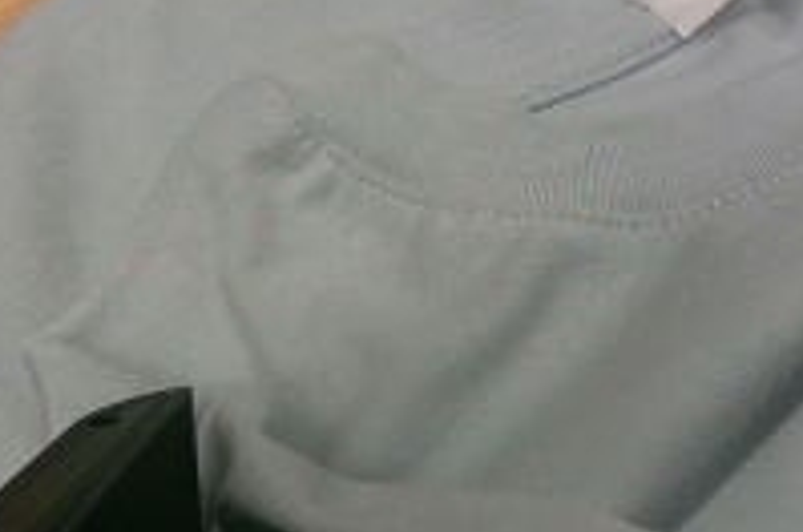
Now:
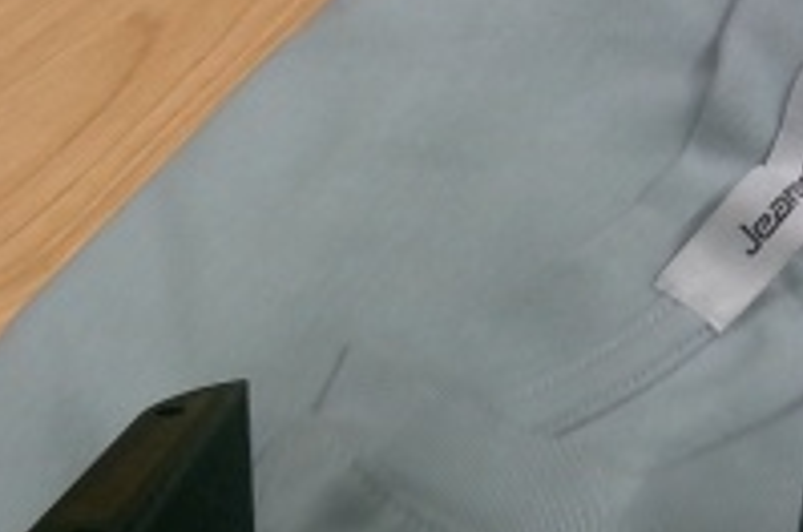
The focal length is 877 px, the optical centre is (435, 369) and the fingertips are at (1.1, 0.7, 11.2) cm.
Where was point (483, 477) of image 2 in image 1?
[417, 138]
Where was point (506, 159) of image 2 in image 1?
out of view
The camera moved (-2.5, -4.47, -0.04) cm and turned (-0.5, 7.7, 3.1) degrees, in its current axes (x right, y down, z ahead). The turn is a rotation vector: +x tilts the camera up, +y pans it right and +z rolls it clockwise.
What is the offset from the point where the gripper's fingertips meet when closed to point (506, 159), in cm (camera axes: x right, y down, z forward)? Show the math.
Same point in image 1: out of view, so can't triangulate
Depth by eye ≈ 15.6 cm
Right of the camera = (x − centre x) × depth / focal length = (506 − 435) × 15.6 / 877 = 1.3 cm
Down from the camera = (y − centre y) × depth / focal length = (159 − 369) × 15.6 / 877 = -3.7 cm
From the fingertips = (right, down, depth) − fingertips = (1.3, -3.7, 15.6) − (1.1, 0.7, 11.2) = (0.2, -4.4, 4.4) cm
Between the fingers? no
